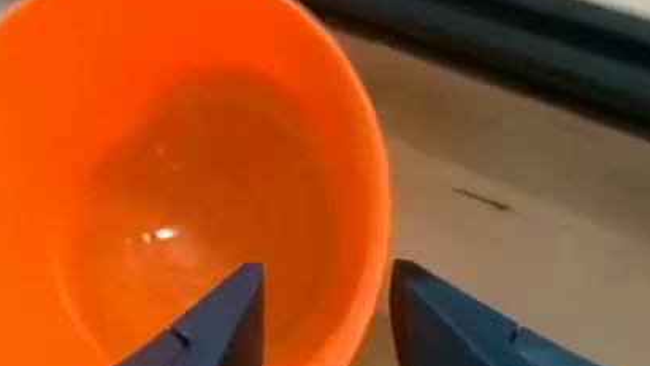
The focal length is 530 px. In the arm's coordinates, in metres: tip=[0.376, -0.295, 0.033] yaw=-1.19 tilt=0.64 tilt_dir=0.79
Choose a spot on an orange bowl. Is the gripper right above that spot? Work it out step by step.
Orange bowl: at (149, 143)
Where the gripper would land: (358, 291)
Offset right in the image ≈ -0.066 m
Offset up in the image ≈ 0.048 m
Image right, in the arm's axes = (cos(yaw), sin(yaw)) = (cos(-1.19), sin(-1.19)) = (0.372, -0.928)
Image up, in the arm's axes = (-sin(yaw), cos(yaw)) = (0.928, 0.372)
Move = offset right × image right + offset up × image up = -0.066 × (0.372, -0.928) + 0.048 × (0.928, 0.372) = (0.020, 0.079) m
Goal = tip + move = (0.376, -0.295) + (0.020, 0.079) = (0.396, -0.216) m
Distance to move = √(0.020² + 0.079²) = 0.081 m
Lined up (within 0.02 m)? 0.081 ≥ 0.02, so no
